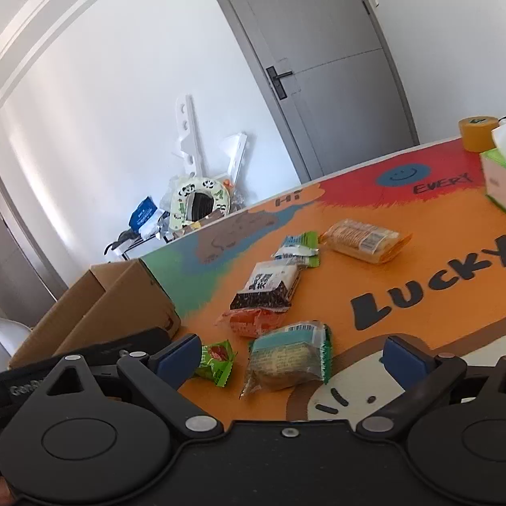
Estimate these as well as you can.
1. In this image, is the cracker packet at (x=294, y=355) narrower than 4.2 inches? Write 1 for yes and 0 for no.
1
2. Estimate, in the real 3D scene, the distance from the cracker packet at (x=294, y=355) to the green packet at (x=217, y=356). (in inches)
3.0 inches
3. Please report the distance between the lens and the green packet at (x=217, y=356). (in inches)
9.8 inches
4. Give the depth of the cracker packet at (x=294, y=355) relative to the camera. (in inches)
8.3 inches
